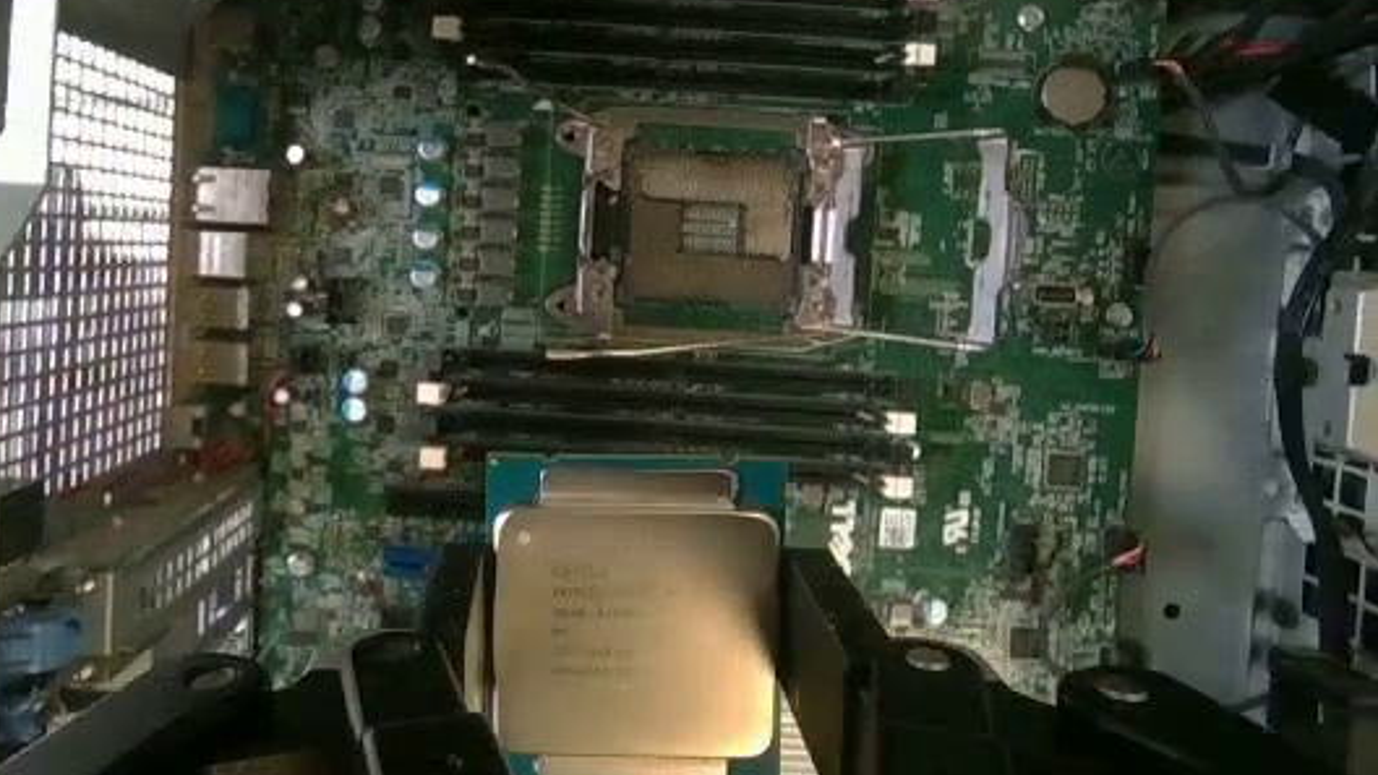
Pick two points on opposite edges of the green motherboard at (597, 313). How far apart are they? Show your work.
Physical size ≈ 28.8 cm
Endpoints: (256, 307), (1141, 325)
Size in the image = √((1141 - 256)² + (325 - 307)²) = 885 px
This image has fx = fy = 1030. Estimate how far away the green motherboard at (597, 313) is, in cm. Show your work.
Depth = focal length × physical size / size in the image = 1030 × 28.8 / 885 = 33.5 cm
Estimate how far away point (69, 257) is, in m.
0.228
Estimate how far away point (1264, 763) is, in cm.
8.4
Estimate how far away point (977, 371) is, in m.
0.335
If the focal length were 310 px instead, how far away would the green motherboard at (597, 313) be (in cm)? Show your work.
Depth = focal length × physical size / size in the image = 310 × 28.8 / 885 = 10.1 cm
